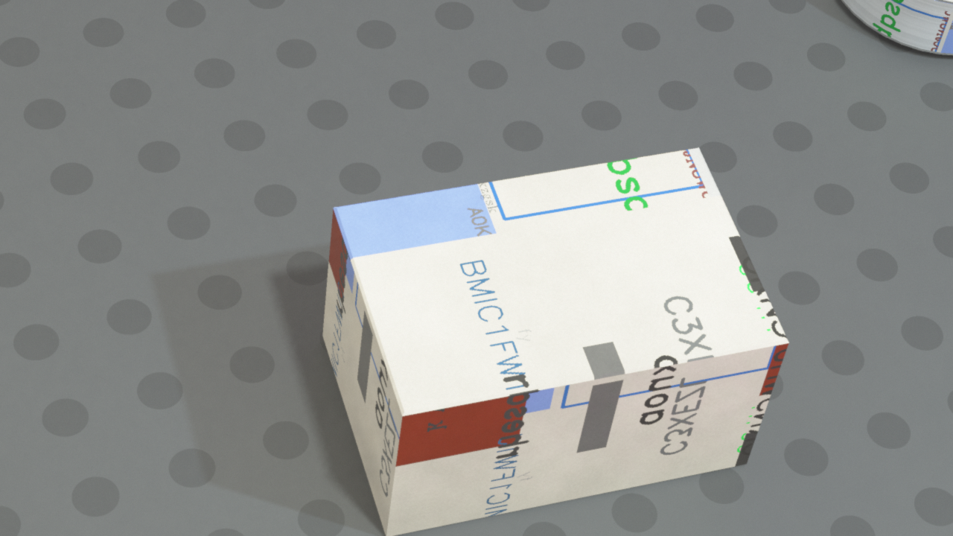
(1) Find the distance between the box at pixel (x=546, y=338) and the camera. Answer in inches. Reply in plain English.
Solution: Close to 26.8 inches.
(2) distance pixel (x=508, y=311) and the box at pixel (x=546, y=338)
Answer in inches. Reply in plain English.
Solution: About 0.6 inches apart.
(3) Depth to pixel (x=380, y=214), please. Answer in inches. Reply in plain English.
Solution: 27.7 inches, roughly.
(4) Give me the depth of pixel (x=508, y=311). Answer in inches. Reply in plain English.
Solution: Maybe 26.9 inches.
